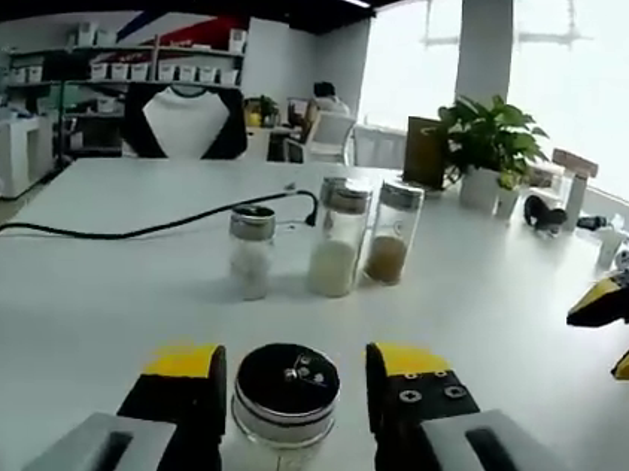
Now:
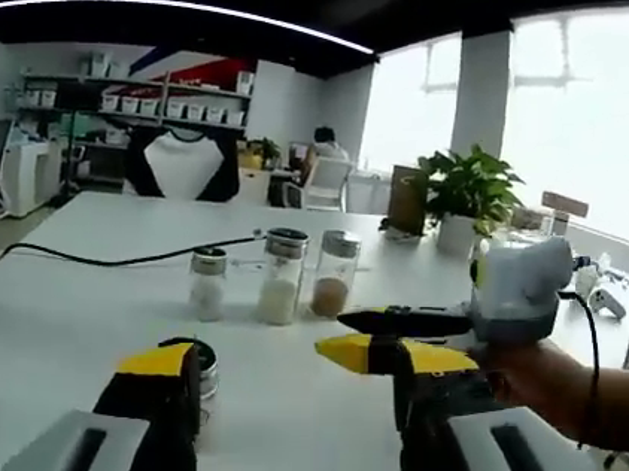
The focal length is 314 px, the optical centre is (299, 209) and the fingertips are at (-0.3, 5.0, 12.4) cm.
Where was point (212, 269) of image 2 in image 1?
[259, 232]
